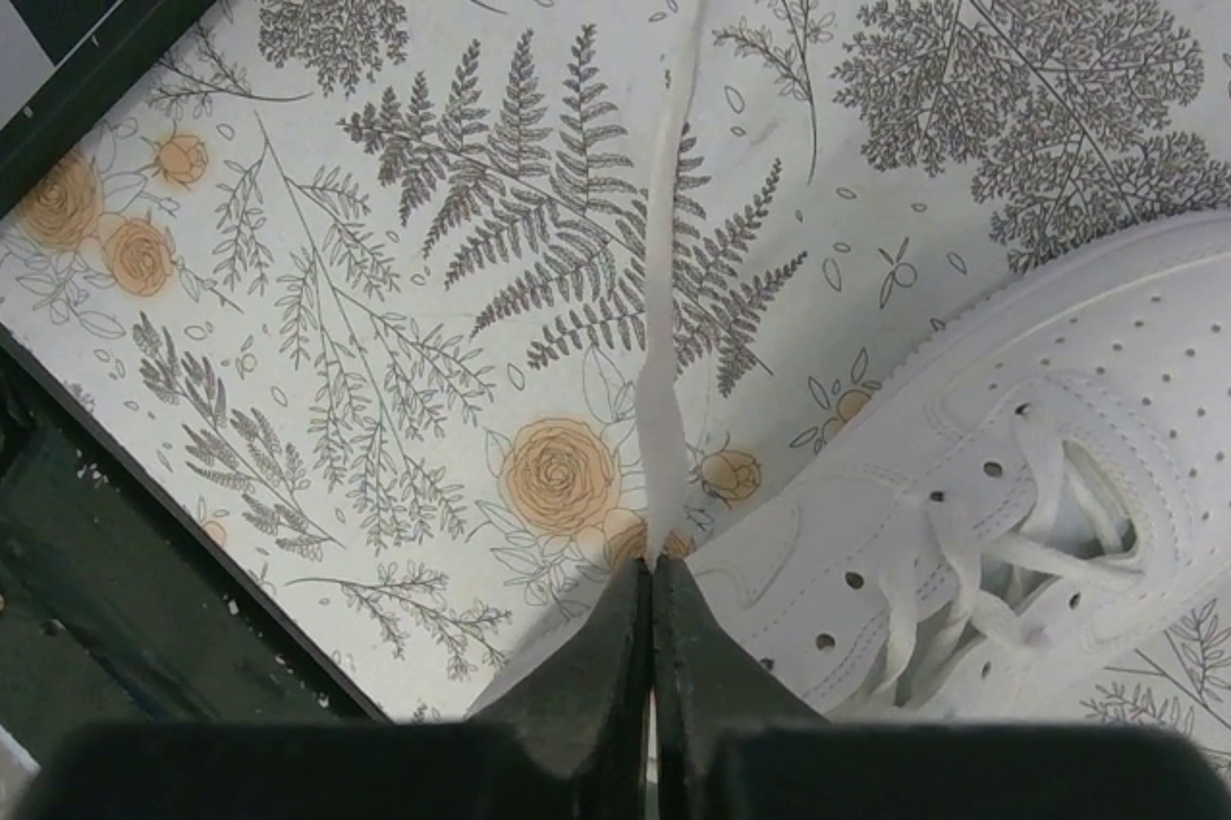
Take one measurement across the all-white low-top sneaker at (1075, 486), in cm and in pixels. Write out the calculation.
True size: about 8.6 cm
Endpoints: (943, 333), (1182, 610)
Size in pixels = sqrt((1182 - 943)^2 + (610 - 333)^2) = 366 px
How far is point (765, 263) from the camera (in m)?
0.254
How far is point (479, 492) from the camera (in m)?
0.285
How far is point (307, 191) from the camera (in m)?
0.281
